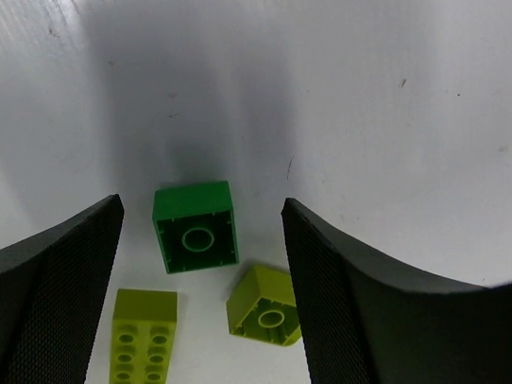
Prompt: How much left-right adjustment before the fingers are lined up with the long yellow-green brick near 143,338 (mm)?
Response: left 30

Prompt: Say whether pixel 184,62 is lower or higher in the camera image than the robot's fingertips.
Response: higher

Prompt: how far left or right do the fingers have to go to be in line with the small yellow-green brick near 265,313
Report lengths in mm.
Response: right 32

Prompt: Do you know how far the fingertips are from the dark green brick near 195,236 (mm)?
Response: 15

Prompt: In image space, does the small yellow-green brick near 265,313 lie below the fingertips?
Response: yes

